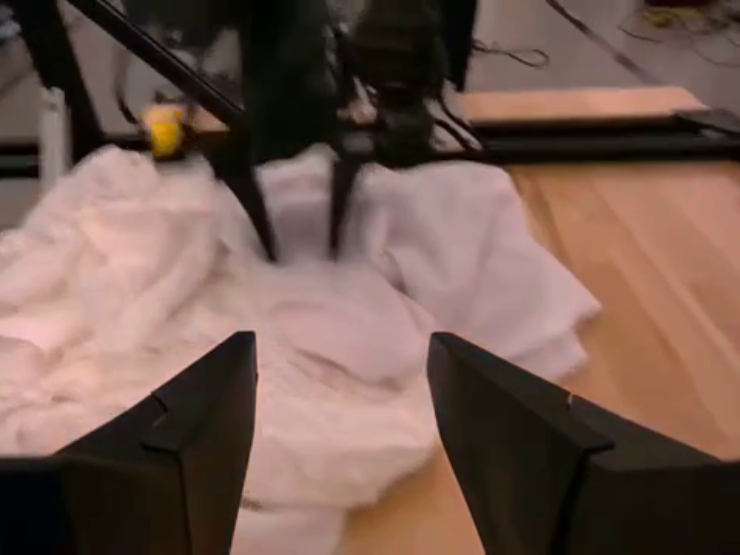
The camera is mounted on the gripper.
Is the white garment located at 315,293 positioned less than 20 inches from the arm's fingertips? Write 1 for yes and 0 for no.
1
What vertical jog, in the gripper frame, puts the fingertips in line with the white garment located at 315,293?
down by 3.0 inches
